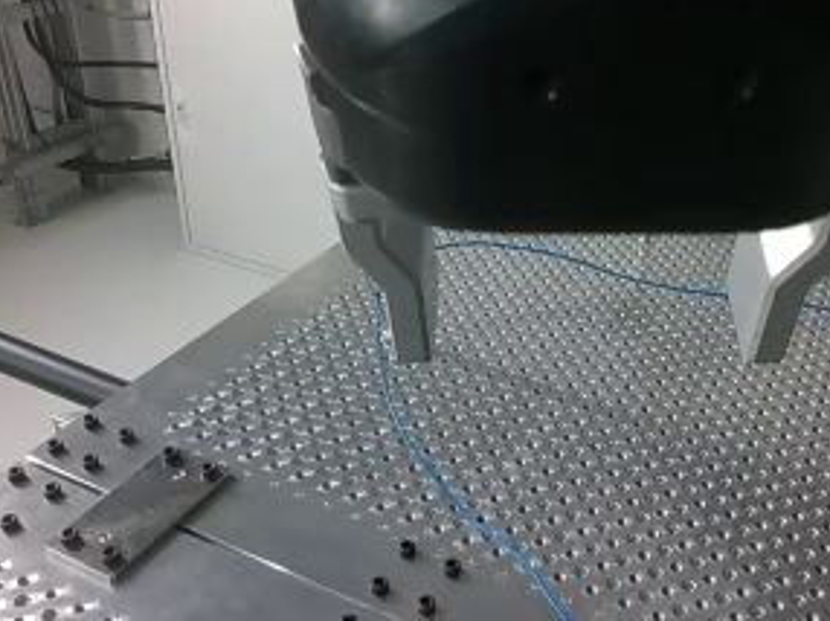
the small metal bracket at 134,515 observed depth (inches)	21
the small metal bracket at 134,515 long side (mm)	97
